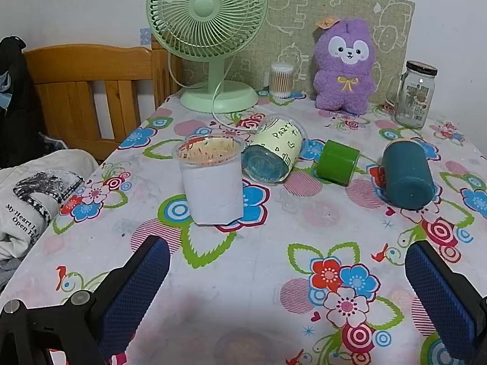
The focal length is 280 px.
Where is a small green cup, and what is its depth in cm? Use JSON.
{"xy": [337, 160], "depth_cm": 36.3}
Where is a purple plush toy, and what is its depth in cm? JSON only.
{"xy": [345, 48], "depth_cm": 57.6}
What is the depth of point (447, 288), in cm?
7.4
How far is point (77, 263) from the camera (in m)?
0.215
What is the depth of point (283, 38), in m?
0.641
